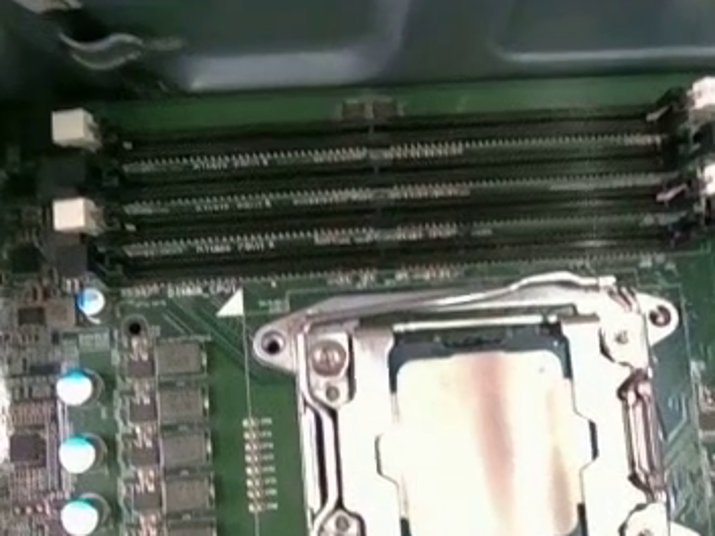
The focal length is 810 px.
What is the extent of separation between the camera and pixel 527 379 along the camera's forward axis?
0.184 metres

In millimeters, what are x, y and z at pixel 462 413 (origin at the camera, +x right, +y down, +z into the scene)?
(24, 33, 181)

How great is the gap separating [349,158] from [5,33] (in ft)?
0.262

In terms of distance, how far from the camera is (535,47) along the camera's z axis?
0.649ft

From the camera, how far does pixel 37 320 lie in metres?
0.186

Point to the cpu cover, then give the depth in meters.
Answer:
(337, 460), 0.180 meters

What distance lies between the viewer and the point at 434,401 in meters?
0.182

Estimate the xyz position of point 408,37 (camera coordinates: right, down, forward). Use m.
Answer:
(0.011, -0.052, 0.188)

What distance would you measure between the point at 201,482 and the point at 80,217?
2.50 inches

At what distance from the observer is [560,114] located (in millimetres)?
204

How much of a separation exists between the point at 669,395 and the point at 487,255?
56 mm

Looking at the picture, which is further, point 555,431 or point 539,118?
point 539,118

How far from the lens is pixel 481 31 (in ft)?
0.614

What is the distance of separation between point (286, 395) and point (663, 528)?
0.092 meters

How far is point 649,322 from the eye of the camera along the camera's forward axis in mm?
197

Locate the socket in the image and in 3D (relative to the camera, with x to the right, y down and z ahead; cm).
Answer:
(422,302), at (1.5, 0.8, 19.0)

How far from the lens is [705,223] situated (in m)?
0.189

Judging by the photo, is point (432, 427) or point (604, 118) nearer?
point (432, 427)
